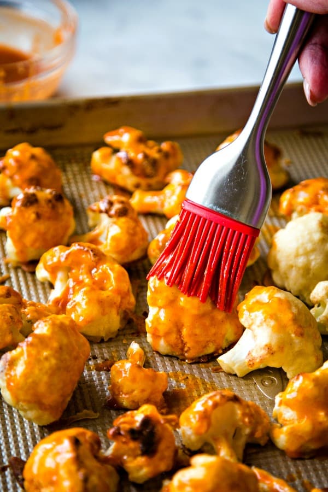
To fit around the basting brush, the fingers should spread 3.7cm.
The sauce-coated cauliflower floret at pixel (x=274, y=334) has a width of 4.4cm.
